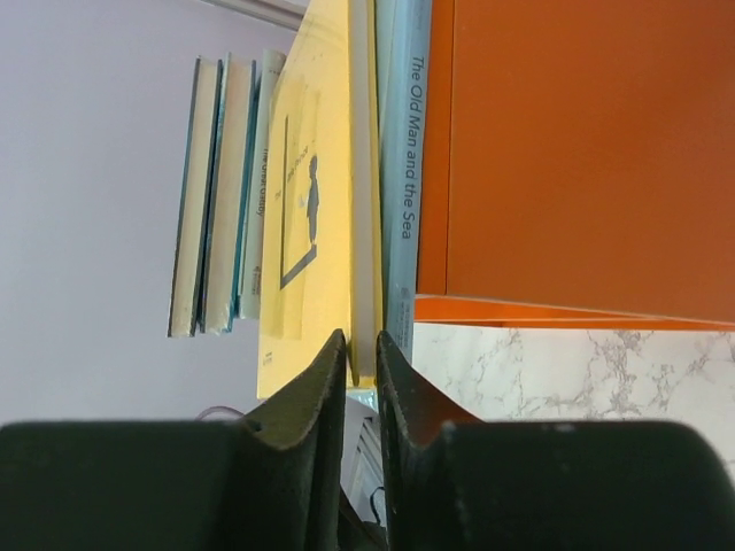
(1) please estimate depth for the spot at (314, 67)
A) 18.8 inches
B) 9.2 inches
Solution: B
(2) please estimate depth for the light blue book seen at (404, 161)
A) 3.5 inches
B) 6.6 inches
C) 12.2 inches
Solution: B
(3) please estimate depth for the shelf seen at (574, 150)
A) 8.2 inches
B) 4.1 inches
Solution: A
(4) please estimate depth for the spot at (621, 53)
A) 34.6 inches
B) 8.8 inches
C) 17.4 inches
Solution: B
